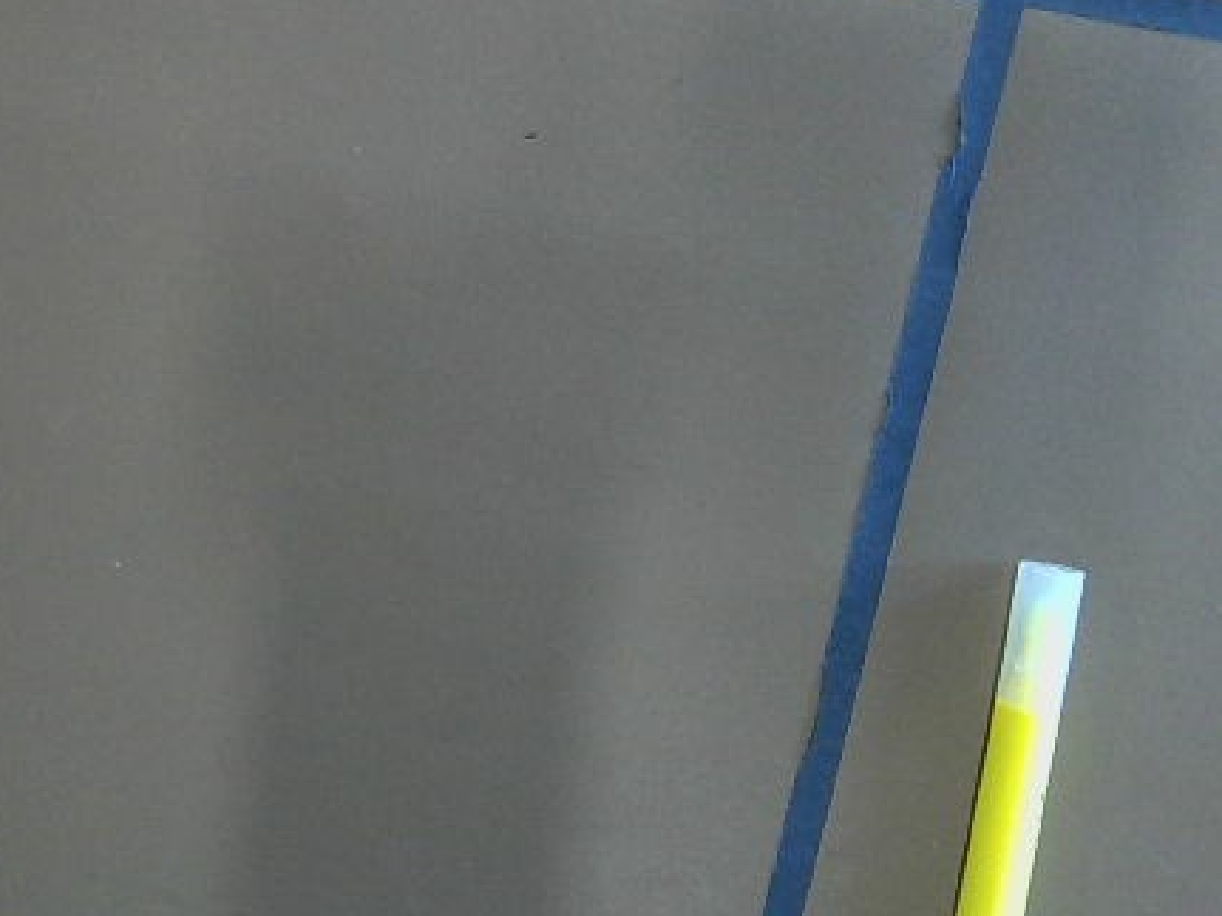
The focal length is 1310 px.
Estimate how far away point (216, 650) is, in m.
0.362
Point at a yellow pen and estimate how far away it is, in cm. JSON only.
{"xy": [1007, 818], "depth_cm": 33.2}
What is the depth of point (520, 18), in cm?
34.5
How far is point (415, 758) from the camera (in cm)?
35.5
